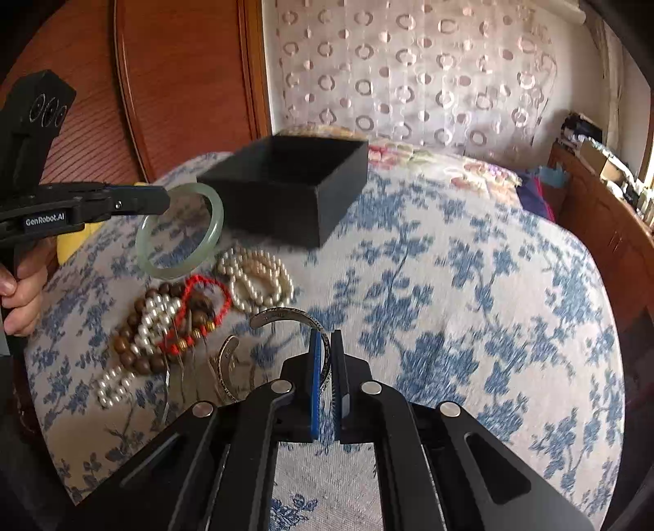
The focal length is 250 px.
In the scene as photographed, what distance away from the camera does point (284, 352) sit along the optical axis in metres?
0.146

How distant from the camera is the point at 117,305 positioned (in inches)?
6.80

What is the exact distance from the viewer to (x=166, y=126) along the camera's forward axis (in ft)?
2.364

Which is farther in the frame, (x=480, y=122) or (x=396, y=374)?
(x=480, y=122)

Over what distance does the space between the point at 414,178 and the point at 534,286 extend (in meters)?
0.199

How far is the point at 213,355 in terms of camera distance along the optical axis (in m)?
0.144

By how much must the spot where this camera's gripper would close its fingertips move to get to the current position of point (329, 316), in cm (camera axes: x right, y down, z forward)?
(0.1, -1.0, 3.3)

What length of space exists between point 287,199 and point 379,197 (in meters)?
0.124

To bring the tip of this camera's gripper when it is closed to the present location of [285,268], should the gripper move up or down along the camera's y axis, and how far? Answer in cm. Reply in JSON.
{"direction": "up", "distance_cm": 4.2}

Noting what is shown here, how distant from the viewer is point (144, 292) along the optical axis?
0.183 metres

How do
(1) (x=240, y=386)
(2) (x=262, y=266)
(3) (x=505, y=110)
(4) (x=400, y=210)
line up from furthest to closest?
(3) (x=505, y=110)
(4) (x=400, y=210)
(2) (x=262, y=266)
(1) (x=240, y=386)

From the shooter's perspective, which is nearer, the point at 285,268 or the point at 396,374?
the point at 396,374

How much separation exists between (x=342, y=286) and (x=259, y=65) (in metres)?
2.344

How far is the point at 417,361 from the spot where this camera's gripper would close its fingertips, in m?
0.056

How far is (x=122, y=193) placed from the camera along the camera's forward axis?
0.384 feet

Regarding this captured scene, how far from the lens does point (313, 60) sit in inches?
59.61

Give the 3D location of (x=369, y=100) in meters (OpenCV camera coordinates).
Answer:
(0.353, -1.404, 1.647)

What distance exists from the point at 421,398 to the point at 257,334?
0.107 meters

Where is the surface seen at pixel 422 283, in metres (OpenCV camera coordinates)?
(0.072, 0.006, 0.177)

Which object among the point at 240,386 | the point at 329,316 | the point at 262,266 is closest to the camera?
the point at 240,386

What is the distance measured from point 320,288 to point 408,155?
1150mm

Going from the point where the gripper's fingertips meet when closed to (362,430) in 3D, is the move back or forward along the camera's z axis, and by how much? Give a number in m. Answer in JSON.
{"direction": "back", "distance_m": 0.062}

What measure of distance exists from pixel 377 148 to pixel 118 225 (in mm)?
1183

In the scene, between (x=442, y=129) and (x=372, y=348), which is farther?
(x=442, y=129)

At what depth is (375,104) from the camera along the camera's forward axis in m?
1.656

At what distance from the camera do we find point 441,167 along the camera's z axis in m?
1.002

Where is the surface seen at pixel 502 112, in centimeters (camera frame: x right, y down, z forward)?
(132.3, -122.7, 123.3)
